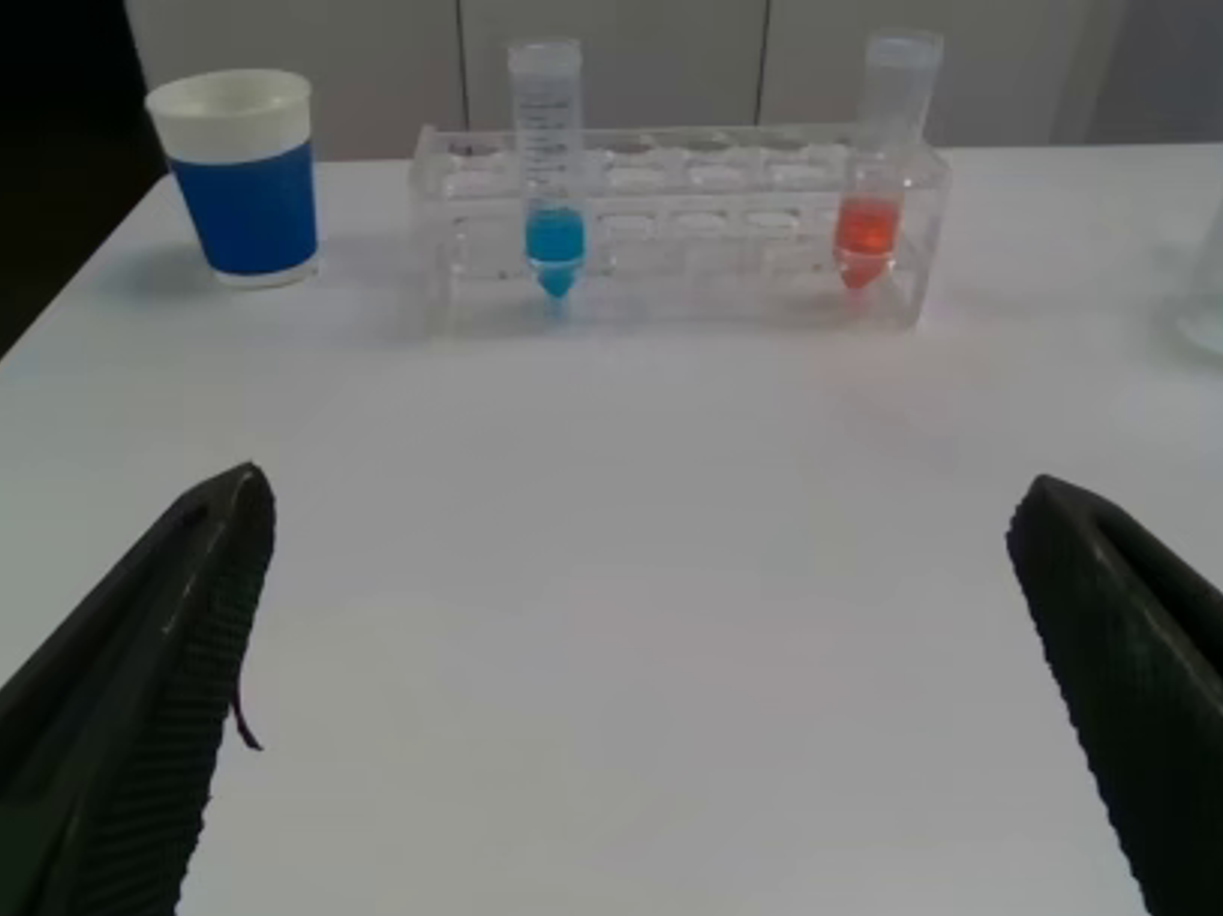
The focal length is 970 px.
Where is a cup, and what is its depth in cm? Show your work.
Location: (244, 148)
Endpoints: (225, 73), (238, 283)
Span in the image = sqrt((238 - 225)^2 + (283 - 73)^2) = 210 px
True span: about 10.5 cm
Depth = focal length * true span / span in the image = 970 * 10.5 / 210 = 48.5 cm
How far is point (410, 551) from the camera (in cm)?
34.8
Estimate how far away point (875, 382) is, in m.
0.425
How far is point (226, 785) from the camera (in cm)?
27.4
